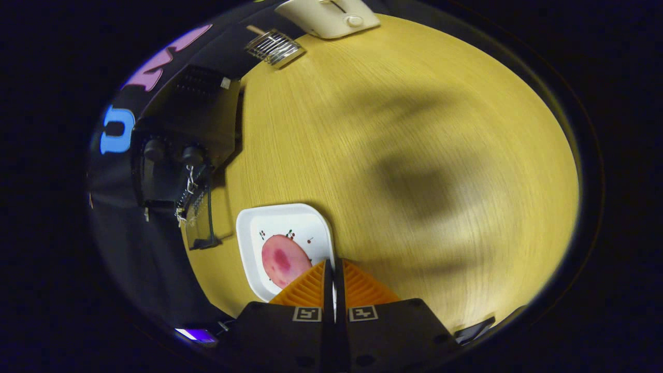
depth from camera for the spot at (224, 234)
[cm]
24.3 cm
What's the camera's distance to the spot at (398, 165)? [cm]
12.5 cm
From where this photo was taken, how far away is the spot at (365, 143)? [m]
0.141 m
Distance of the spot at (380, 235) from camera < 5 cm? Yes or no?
no
